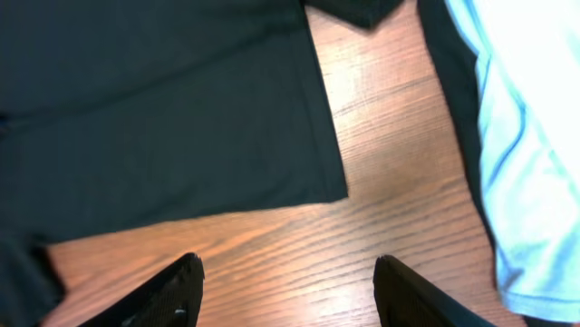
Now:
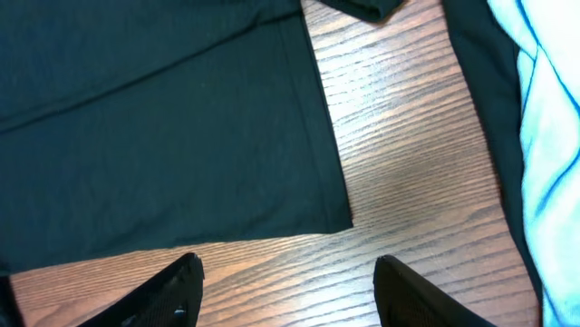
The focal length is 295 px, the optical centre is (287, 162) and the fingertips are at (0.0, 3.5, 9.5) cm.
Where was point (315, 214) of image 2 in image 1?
[317, 187]
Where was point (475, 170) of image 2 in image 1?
[445, 151]
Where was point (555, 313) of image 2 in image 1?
[505, 262]
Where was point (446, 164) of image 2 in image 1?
[423, 147]
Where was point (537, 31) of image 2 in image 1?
[490, 44]
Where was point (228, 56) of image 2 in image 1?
[245, 59]
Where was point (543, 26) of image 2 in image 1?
[494, 41]
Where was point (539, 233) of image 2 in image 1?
[493, 200]
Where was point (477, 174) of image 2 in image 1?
[446, 154]
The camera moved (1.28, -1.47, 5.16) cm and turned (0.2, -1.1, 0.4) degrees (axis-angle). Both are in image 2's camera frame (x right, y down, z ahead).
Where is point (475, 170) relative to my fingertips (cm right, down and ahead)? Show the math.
In image 1: (445, 151)
Lens distortion: small
With the camera's turn undone = (445, 151) rotated by (-0.2, 1.1, -0.4) degrees = (452, 151)
Disparity in x = 452 - 475 = -23 px
Pixels from centre = 452 - 287 = 165 px
Depth = (focal length * move right - pixels from centre * move ahead) / disparity = (295 * 1.28 - 165 * 5.16) / (-23) = (377.6 - 851.4) / (-23) = -473.8 / (-23) = 20.6 cm
Right of the camera: about 13.3 cm
Down from the camera: about 0.6 cm
From the fingertips = (right, down, depth) - fingertips = (13.3, 0.6, 20.6) - (0.0, 3.5, 9.5) = (13.3, -2.9, 11.1) cm
Between the fingers? no
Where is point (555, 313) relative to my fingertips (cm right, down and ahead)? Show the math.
In image 1: (505, 262)
Lens distortion: small
With the camera's turn undone = (505, 262) rotated by (-0.2, 1.1, -0.4) degrees = (515, 263)
Disparity in y = 263 - 313 = -50 px
Pixels from centre = 263 - 162 = 101 px
Depth = (focal length * move down - pixels from centre * move ahead) / disparity = (295 * (-1.47) - 101 * 5.16) / (-50) = (-433.65 - 521.16) / (-50) = -954.81 / (-50) = 19.1 cm
Right of the camera: about 17.5 cm
Down from the camera: about 9.9 cm
From the fingertips = (right, down, depth) - fingertips = (17.5, 9.9, 19.1) - (0.0, 3.5, 9.5) = (17.5, 6.4, 9.6) cm
Between the fingers? no
